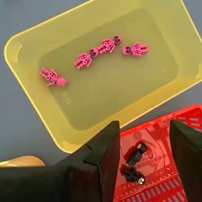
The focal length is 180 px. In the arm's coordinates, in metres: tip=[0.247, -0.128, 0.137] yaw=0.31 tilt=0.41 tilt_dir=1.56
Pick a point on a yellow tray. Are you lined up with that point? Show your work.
Yellow tray: at (189, 41)
Spot straight below the gripper: (126, 121)
Offset right in the picture ≈ 0.076 m
Offset up in the picture ≈ 0.091 m
Picture right, in the arm's axes = (cos(yaw), sin(yaw)) = (cos(0.31), sin(0.31)) = (0.952, 0.305)
Picture up, in the arm's axes = (-sin(yaw), cos(yaw)) = (-0.305, 0.952)
Move = offset right * picture right + offset up * picture up = 0.076 * (0.952, 0.305) + 0.091 * (-0.305, 0.952) = (0.045, 0.110) m
Goal = tip + move = (0.247, -0.128) + (0.045, 0.110) = (0.292, -0.018) m
Length of the move = sqrt(0.045^2 + 0.110^2) = 0.119 m
Lined up (within 0.02 m)? 0.119 >= 0.02, so no
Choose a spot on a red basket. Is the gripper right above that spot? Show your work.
Red basket: at (158, 154)
Spot straight below the gripper: (126, 121)
Offset right in the picture ≈ 0.056 m
Offset up in the picture ≈ -0.052 m
Picture right, in the arm's axes = (cos(yaw), sin(yaw)) = (cos(0.31), sin(0.31)) = (0.952, 0.305)
Picture up, in the arm's axes = (-sin(yaw), cos(yaw)) = (-0.305, 0.952)
Move = offset right * picture right + offset up * picture up = 0.056 * (0.952, 0.305) + (-0.052) * (-0.305, 0.952) = (0.069, -0.032) m
Goal = tip + move = (0.247, -0.128) + (0.069, -0.032) = (0.316, -0.160) m
Length of the move = sqrt(0.069^2 + (-0.032)^2) = 0.076 m
Lined up (within 0.02 m)? 0.076 >= 0.02, so no
